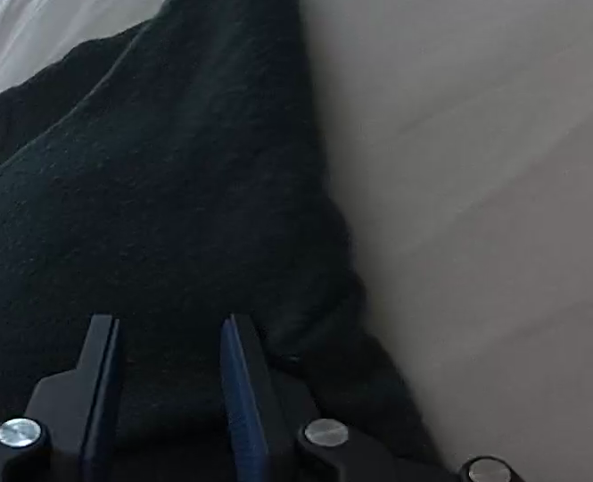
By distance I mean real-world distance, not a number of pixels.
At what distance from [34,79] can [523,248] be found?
0.760 feet

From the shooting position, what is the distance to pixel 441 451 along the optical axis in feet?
0.314

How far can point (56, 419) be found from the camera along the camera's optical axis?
8.2 cm

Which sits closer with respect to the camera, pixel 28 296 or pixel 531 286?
pixel 531 286

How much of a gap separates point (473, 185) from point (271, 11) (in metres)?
0.085

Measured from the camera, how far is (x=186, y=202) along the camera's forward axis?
0.147 m

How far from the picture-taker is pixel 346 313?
0.368 ft

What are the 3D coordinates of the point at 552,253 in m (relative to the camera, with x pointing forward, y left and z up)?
(0.100, -0.051, -0.003)

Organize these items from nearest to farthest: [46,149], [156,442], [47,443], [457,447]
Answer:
[47,443] → [457,447] → [156,442] → [46,149]

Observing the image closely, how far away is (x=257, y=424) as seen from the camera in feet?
0.282

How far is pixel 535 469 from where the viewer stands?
0.086 m

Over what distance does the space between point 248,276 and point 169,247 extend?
0.094 feet

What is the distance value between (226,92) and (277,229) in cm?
5.0

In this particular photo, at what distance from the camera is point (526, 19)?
0.120 metres

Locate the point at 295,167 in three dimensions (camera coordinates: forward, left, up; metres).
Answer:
(0.133, 0.000, 0.018)

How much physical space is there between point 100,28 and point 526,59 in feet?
0.706

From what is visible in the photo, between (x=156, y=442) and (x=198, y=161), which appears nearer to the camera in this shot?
(x=156, y=442)

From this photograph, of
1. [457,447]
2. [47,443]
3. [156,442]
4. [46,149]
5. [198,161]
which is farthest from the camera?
[46,149]

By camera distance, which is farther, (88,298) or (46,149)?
(46,149)

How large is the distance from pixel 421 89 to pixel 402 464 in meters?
0.087

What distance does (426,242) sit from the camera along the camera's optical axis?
115 millimetres

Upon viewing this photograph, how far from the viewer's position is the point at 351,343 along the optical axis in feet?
0.357

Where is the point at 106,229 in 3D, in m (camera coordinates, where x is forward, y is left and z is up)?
(0.157, 0.057, 0.003)
